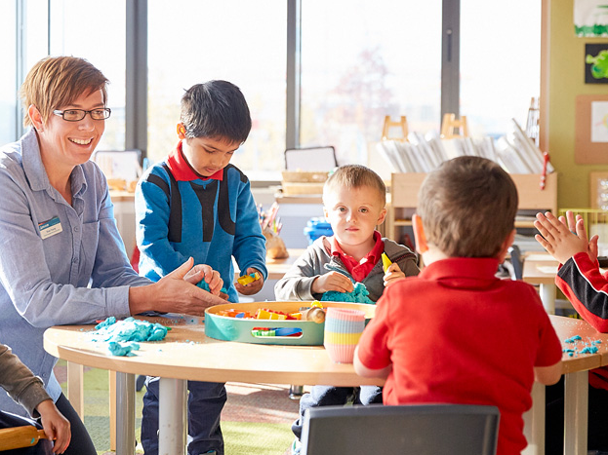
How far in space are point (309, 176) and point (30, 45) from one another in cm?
226

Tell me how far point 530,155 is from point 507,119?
0.84 metres

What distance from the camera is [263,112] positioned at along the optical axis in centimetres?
613

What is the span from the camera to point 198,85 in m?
2.29

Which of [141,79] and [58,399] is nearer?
[58,399]

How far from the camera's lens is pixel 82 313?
179 cm

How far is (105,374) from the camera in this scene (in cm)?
413

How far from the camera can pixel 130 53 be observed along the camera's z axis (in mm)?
6134

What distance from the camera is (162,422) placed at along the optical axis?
1568 millimetres

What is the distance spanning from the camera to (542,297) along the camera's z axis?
3.27 m

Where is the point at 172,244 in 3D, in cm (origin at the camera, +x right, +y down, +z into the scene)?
(-37, 5, 241)

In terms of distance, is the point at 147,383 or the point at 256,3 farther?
the point at 256,3

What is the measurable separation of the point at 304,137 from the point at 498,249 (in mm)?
4822

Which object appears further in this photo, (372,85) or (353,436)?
(372,85)

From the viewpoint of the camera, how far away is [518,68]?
5901mm

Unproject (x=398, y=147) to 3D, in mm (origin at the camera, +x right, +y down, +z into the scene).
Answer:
(564, -477, 5074)

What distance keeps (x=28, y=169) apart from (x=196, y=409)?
82 centimetres

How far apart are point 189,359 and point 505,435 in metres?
0.53

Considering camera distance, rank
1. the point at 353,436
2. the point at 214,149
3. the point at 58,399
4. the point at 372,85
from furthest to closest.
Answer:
1. the point at 372,85
2. the point at 214,149
3. the point at 58,399
4. the point at 353,436

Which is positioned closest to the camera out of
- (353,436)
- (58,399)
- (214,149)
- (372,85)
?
(353,436)

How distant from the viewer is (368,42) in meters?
6.03

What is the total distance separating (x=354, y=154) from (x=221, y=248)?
362 cm

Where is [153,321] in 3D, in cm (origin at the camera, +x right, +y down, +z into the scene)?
(-32, 20, 182)
